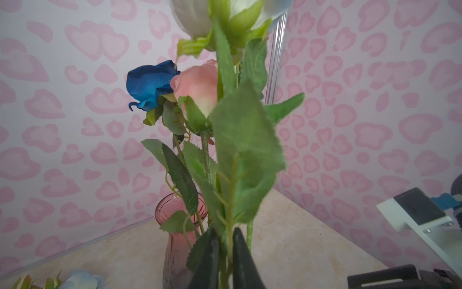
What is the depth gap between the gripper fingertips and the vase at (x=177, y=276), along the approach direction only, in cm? 11.2
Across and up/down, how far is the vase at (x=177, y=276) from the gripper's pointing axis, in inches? 3.5 to the left, 10.4 down
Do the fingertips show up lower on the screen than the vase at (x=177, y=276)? no
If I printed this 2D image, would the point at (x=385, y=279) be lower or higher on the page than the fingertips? lower
